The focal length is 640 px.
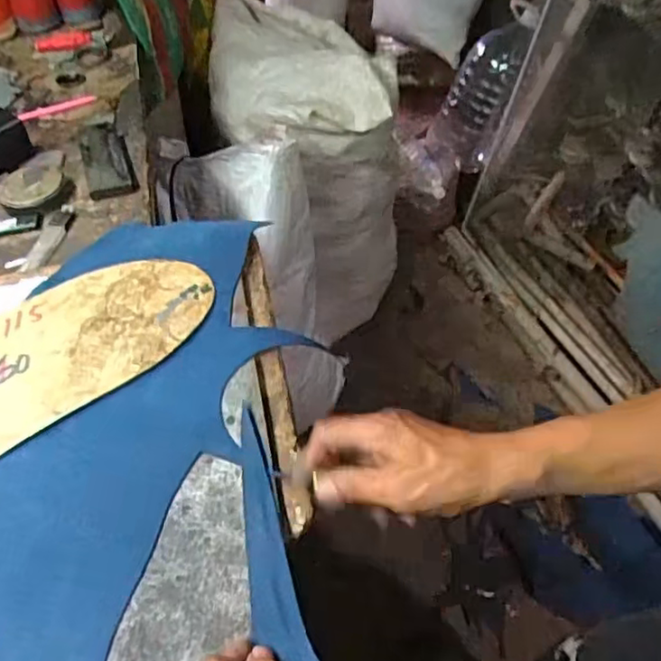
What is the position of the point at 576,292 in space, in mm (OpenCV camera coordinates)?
(642, -103, 1715)

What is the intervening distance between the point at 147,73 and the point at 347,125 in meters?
0.370

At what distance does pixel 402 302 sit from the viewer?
1781 mm

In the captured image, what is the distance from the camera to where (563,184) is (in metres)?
1.765

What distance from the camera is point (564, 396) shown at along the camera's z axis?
1652 mm

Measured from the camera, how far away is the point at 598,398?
1.633 m

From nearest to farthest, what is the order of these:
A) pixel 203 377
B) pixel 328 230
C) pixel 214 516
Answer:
pixel 214 516, pixel 203 377, pixel 328 230

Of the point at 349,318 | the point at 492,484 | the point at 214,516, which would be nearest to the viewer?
the point at 492,484

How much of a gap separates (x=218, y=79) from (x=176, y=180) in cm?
32.0

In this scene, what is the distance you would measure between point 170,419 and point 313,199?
0.858 m

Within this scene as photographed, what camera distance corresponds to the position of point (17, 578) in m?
0.446

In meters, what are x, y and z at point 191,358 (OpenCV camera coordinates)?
(-0.120, 0.023, 0.551)

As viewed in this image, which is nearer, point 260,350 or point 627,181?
point 260,350

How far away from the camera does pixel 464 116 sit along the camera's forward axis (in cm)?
173.5

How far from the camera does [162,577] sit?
1.483 feet

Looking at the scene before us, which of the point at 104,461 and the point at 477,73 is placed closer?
the point at 104,461

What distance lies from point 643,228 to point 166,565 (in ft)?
5.098

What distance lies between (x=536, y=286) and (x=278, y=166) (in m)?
0.991

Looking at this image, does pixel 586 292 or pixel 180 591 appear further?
pixel 586 292

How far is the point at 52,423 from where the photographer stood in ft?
1.707

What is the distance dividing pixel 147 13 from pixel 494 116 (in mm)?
1011

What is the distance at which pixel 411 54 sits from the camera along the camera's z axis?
189.4cm

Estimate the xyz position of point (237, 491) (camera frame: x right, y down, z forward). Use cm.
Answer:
(-7.0, 12.0, 48.6)
